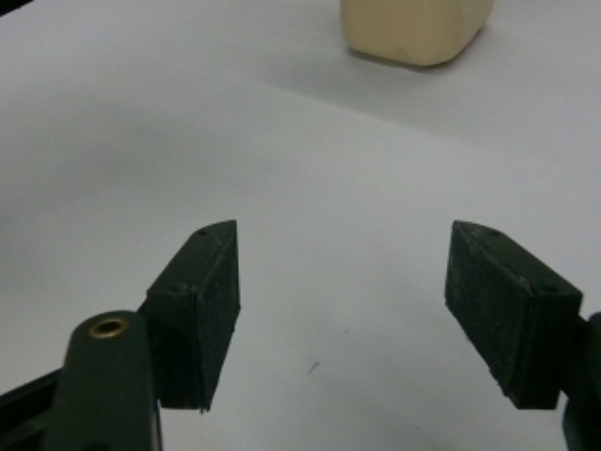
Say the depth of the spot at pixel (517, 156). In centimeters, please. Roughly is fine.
Around 20 cm.

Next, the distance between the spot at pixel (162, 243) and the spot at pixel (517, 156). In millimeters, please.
Around 182 mm.

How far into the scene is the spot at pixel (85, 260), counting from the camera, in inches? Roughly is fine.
Around 8 in.

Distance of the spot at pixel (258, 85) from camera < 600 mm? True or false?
True.

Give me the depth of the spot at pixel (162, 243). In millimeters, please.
Around 206 mm.

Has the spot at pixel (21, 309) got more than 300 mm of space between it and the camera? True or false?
False.

